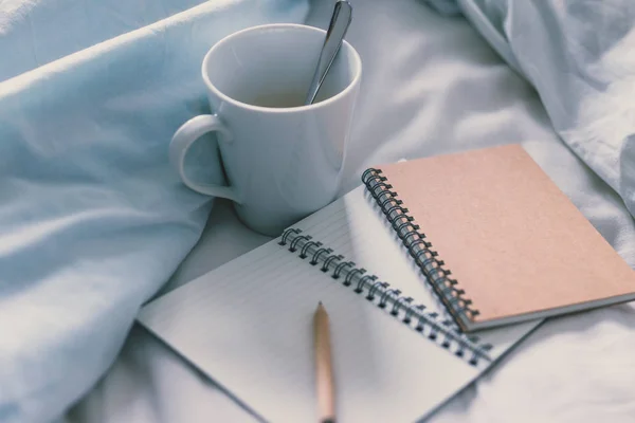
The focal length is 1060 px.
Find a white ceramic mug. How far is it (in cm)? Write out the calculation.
Location: (273, 123)
Endpoints: (262, 233), (284, 23)
Span in the image = √((284 - 262)² + (233 - 23)²) = 211 px
True span ≈ 11.5 cm
Depth = focal length · true span / span in the image = 1060 · 11.5 / 211 = 57.8 cm
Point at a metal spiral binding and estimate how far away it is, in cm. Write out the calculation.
Location: (384, 296)
Endpoints: (283, 233), (490, 360)
Span in the image = √((490 - 283)² + (360 - 233)²) = 243 px
True span ≈ 12.7 cm
Depth = focal length · true span / span in the image = 1060 · 12.7 / 243 = 55.4 cm
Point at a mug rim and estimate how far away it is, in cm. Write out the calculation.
Location: (275, 108)
Endpoints: (201, 66), (360, 76)
Span in the image = √((360 - 201)² + (76 - 66)²) = 159 px
True span ≈ 8.7 cm
Depth = focal length · true span / span in the image = 1060 · 8.7 / 159 = 58.0 cm
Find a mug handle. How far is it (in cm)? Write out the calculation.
Location: (188, 141)
Endpoints: (191, 118), (209, 195)
Span in the image = √((209 - 191)² + (195 - 118)²) = 79 px
True span ≈ 4.1 cm
Depth = focal length · true span / span in the image = 1060 · 4.1 / 79 = 55.0 cm
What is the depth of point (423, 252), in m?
0.566
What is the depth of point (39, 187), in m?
0.543
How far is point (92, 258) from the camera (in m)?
0.543
